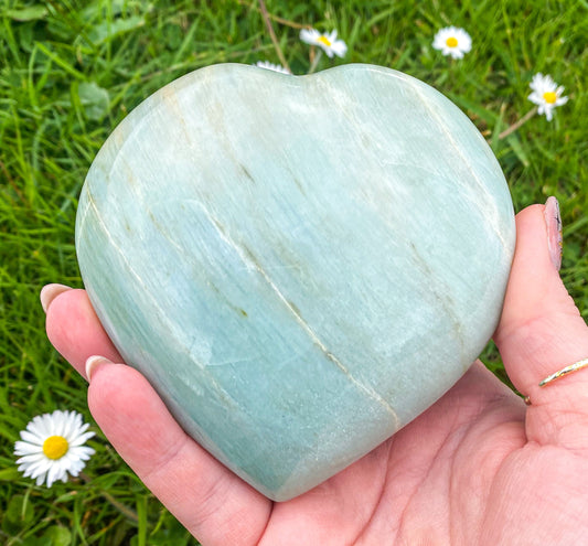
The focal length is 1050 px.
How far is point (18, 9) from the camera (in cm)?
35.3
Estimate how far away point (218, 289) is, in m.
0.240
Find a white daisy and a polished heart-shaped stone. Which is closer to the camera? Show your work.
White daisy: pixel (53, 447), depth ~ 28.0 cm
Polished heart-shaped stone: pixel (295, 259), depth ~ 24.1 cm
Compare the depths: 24.1 < 28.0
Closer: polished heart-shaped stone
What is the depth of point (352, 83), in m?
0.255
